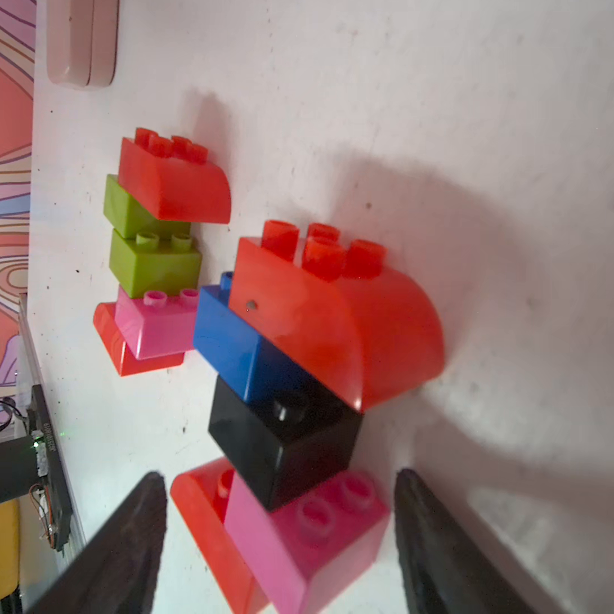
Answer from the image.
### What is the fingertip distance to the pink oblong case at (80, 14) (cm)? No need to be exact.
approximately 29 centimeters

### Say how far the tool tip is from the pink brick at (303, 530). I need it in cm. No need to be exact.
approximately 1 centimeter

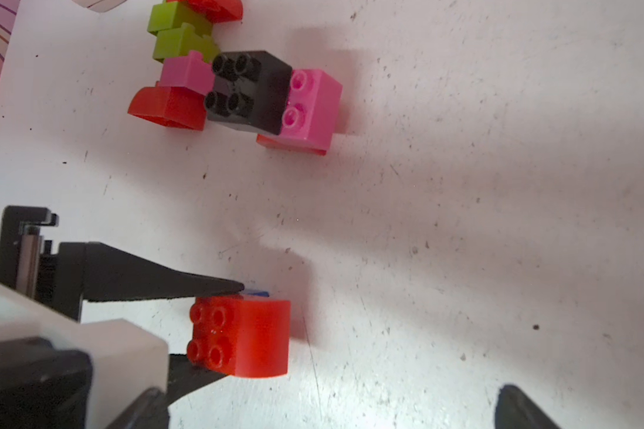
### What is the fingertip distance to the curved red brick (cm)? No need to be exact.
approximately 10 centimeters

